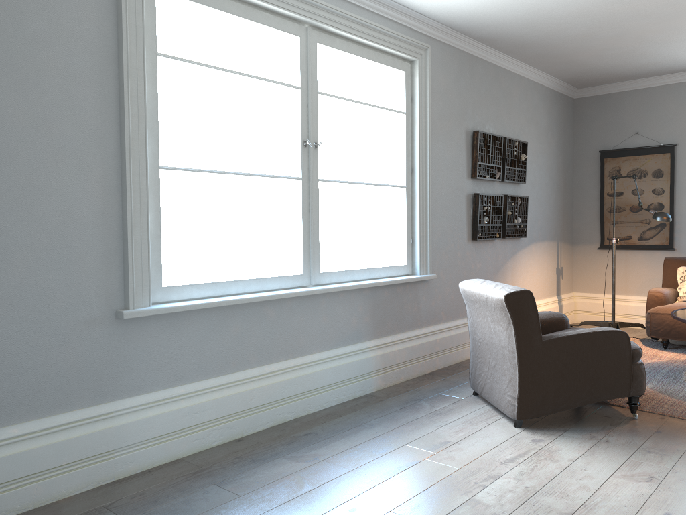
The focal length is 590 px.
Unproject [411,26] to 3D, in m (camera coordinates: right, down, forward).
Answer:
(0.52, -1.71, 4.48)

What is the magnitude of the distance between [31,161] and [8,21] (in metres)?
0.56

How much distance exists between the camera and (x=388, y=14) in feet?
13.9

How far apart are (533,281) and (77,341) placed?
4830 mm

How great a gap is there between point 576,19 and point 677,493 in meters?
3.53

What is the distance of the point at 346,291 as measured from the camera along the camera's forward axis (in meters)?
3.99

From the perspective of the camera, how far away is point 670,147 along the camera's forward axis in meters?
6.34

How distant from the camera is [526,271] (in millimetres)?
6115

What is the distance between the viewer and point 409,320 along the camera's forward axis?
14.9 ft

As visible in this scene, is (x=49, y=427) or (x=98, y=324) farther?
(x=98, y=324)

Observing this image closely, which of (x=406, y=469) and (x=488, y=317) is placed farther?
(x=488, y=317)

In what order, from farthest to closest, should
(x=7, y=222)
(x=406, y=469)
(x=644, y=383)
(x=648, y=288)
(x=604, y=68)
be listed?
(x=648, y=288)
(x=604, y=68)
(x=644, y=383)
(x=406, y=469)
(x=7, y=222)

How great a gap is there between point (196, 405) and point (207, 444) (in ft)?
0.75

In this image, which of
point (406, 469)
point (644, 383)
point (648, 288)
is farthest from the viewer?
point (648, 288)

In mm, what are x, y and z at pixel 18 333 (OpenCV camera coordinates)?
(-1333, 328, 2439)

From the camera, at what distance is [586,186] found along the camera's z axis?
6966 mm

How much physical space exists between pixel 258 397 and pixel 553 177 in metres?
4.61

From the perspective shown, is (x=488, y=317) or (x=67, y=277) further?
(x=488, y=317)

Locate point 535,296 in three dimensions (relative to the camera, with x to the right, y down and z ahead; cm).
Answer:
(204, 45, 630)

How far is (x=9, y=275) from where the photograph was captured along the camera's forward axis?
94.8 inches

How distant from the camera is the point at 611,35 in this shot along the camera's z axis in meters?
4.98

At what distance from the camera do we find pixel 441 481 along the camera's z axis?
106 inches

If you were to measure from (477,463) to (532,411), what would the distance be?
2.12ft
